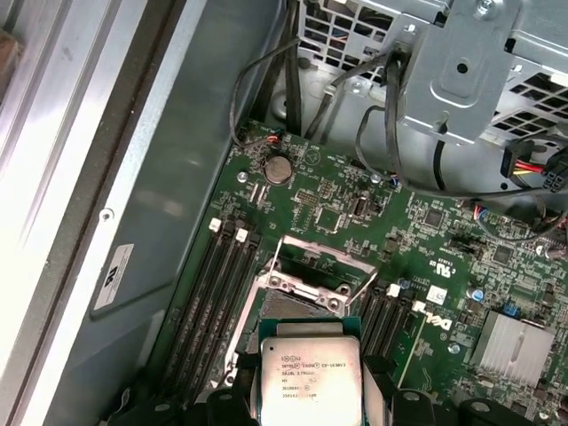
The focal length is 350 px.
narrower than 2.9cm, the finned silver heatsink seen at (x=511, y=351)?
no
